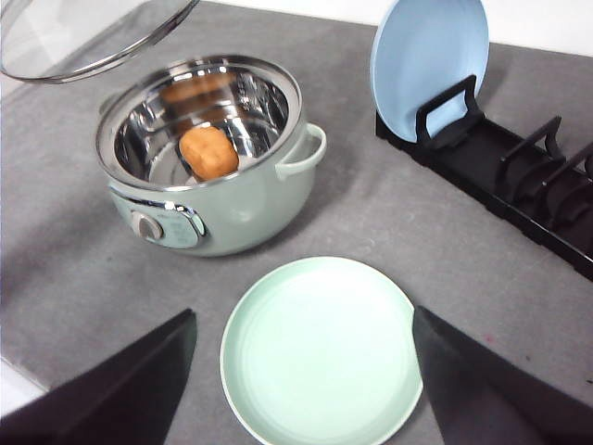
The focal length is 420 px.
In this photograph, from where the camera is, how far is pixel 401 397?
382 millimetres

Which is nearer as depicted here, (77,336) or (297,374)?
(297,374)

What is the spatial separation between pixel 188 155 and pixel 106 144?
0.299ft

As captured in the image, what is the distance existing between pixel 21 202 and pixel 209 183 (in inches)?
15.35

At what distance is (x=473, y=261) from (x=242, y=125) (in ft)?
1.116

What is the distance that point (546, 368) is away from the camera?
1.289 feet

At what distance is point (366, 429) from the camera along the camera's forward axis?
369 mm

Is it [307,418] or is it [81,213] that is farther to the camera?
[81,213]

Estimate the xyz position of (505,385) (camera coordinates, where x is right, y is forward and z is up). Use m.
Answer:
(0.039, 0.082, -0.032)

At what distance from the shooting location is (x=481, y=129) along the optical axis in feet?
1.923

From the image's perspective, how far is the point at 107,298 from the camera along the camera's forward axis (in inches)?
19.70

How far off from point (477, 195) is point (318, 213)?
198 millimetres

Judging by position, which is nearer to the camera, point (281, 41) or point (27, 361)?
point (27, 361)

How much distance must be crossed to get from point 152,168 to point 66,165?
0.212m

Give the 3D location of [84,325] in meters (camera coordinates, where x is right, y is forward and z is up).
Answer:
(-0.251, 0.482, -0.120)

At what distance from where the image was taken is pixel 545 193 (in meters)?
0.446

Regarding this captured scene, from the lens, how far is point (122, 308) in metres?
0.490

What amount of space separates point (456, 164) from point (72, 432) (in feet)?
1.805

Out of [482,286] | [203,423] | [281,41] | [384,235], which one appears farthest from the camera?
[281,41]

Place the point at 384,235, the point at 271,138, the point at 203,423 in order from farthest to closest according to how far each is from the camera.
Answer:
the point at 271,138
the point at 384,235
the point at 203,423

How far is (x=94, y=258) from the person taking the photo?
1.778 ft

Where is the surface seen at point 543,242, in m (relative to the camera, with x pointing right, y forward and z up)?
(0.266, 0.469, -0.023)

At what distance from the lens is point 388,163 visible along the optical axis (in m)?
0.583
